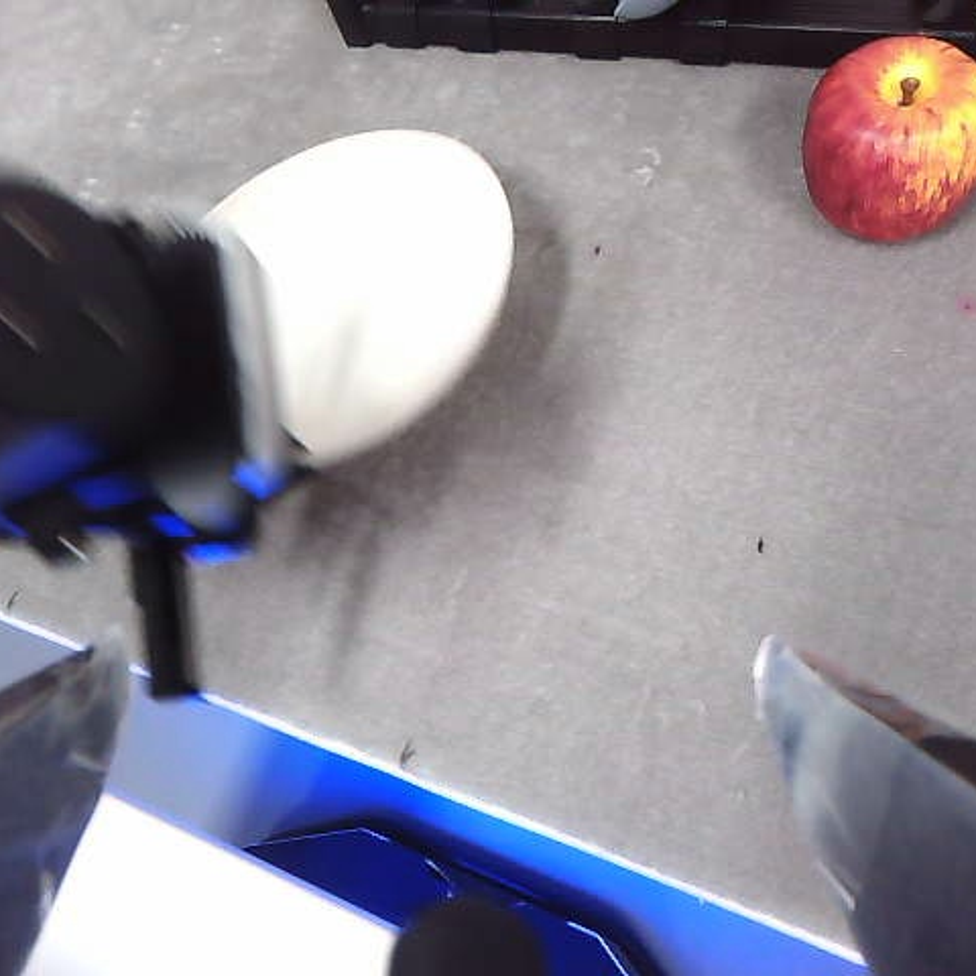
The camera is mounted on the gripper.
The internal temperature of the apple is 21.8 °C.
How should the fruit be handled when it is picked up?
It should be grasped gently around its sides with light, even pressure to avoid bruising it.
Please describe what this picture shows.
A grey surface is seen from between two gripper fingers, with a smooth white oval object partly hidden by a blurred black and blue device, a red and yellow apple near a black container, and a blue and white structure at the bottom.
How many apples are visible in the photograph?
One apple
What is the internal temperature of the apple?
21.8 °C
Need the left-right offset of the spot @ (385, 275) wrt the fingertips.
left: 3.2 cm
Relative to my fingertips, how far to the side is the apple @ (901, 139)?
right: 16.8 cm
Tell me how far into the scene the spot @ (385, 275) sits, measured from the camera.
46.2 cm
